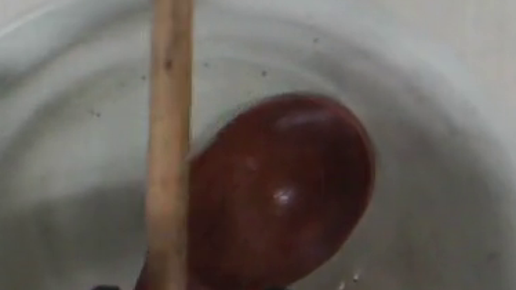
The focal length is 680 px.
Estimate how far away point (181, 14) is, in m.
0.100
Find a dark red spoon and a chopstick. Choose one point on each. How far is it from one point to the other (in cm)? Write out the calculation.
Dark red spoon: pixel (282, 180), depth ~ 14.8 cm
Chopstick: pixel (171, 15), depth ~ 9.9 cm
Offset in the image plane ~ 3.5 cm
Depth offset = 14.8 - 9.9 = 4.9 cm
Total distance = sqrt(offset in the image plane**2 + depth offset**2) = sqrt(3.5**2 + 4.9**2) = 6.0 cm
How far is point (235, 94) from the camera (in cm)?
16.0
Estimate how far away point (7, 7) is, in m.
0.158
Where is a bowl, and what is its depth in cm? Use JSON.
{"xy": [3, 202], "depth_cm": 16.1}
